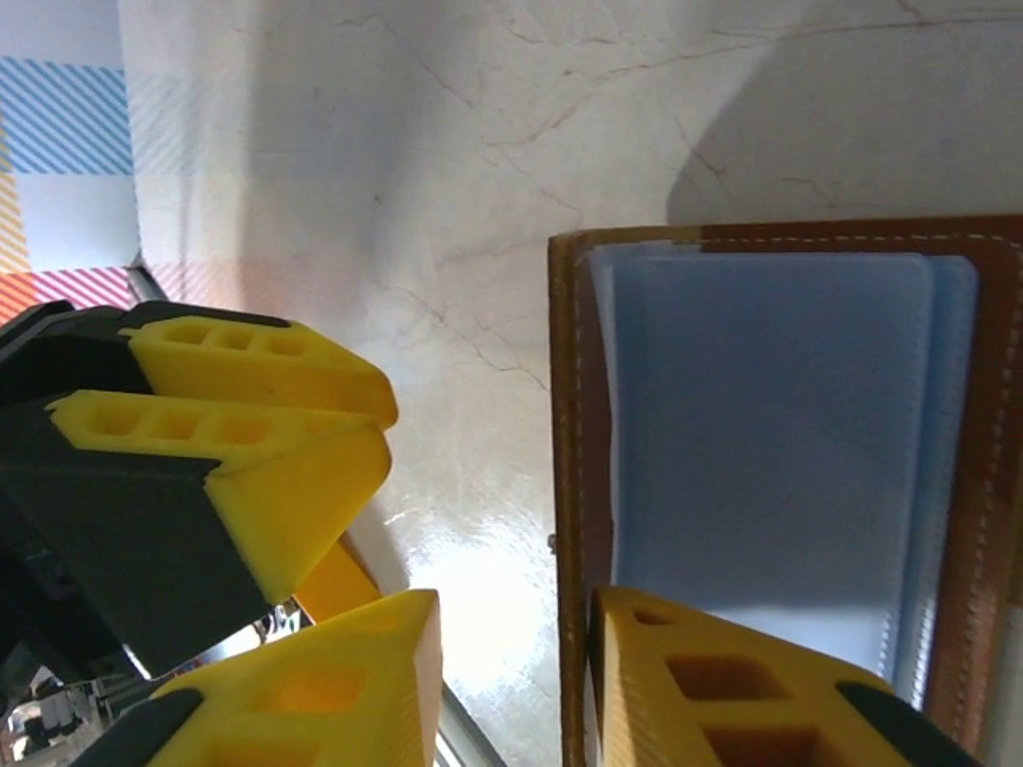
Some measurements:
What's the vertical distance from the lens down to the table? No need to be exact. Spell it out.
twelve centimetres

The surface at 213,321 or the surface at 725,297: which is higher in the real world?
the surface at 213,321

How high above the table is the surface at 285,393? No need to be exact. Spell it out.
seven centimetres

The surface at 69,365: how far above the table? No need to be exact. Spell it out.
eleven centimetres

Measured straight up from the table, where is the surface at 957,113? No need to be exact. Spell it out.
zero centimetres

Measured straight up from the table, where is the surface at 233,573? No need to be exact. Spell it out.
nine centimetres

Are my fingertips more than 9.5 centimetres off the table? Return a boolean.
false

